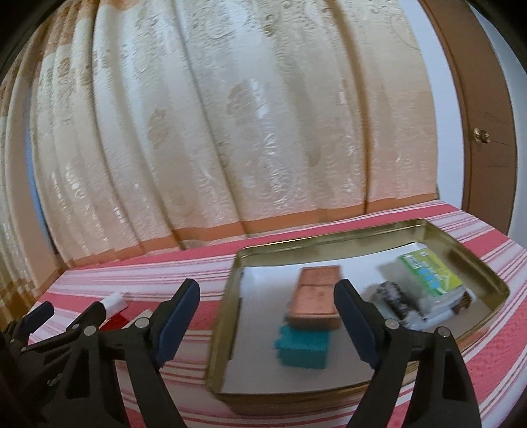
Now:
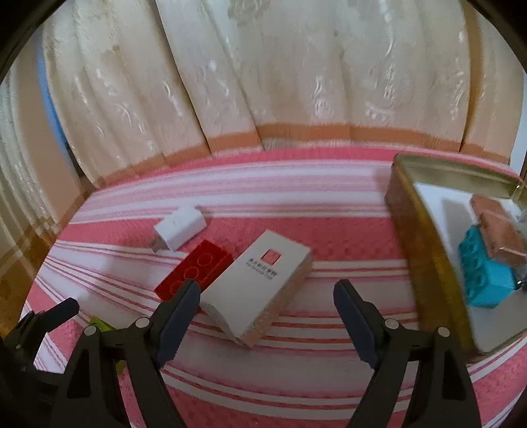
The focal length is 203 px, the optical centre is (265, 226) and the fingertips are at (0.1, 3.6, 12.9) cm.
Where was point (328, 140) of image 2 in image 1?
[225, 237]
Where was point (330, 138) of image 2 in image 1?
[226, 235]
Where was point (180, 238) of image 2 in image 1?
[109, 313]
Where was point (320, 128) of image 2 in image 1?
[217, 229]
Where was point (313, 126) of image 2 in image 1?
[210, 228]
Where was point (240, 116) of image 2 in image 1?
[159, 225]
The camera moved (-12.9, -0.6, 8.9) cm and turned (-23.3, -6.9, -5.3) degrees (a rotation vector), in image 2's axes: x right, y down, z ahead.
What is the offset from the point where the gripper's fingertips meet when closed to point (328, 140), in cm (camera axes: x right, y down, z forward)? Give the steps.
In image 1: (225, 237)
Lens distortion: too large to triangulate
Depth by eye ≈ 30.0 cm
Right of the camera ≈ 10.2 cm
Down from the camera ≈ -14.1 cm
Offset = (right, down, depth) - fingertips = (10.2, -14.1, 30.0) - (0.1, 3.6, 12.9) = (10.1, -17.7, 17.1) cm
Between the fingers? no
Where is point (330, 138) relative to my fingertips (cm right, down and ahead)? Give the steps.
In image 1: (226, 235)
Lens distortion: too large to triangulate
Depth by eye ≈ 29.6 cm
Right of the camera ≈ 10.5 cm
Down from the camera ≈ -14.4 cm
Offset = (right, down, depth) - fingertips = (10.5, -14.4, 29.6) - (0.1, 3.6, 12.9) = (10.4, -18.0, 16.7) cm
Between the fingers? no
